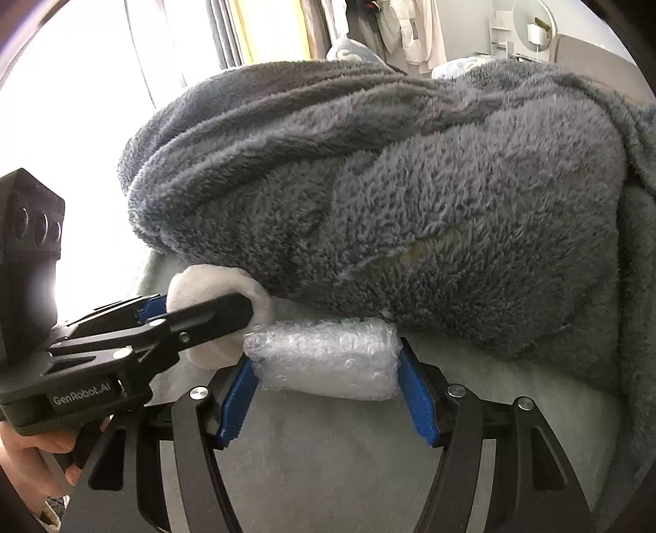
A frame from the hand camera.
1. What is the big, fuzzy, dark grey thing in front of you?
A fleece blanket
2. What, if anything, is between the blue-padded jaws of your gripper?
A clear roll of bubble wrap is between the jaws.
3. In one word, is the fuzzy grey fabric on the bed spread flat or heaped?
Heaped
4. Distance from camera: which is greater, the white wad seen at <213, 349> or the bubble-wrap roll seen at <324, 361>?
The white wad is the more distant one.
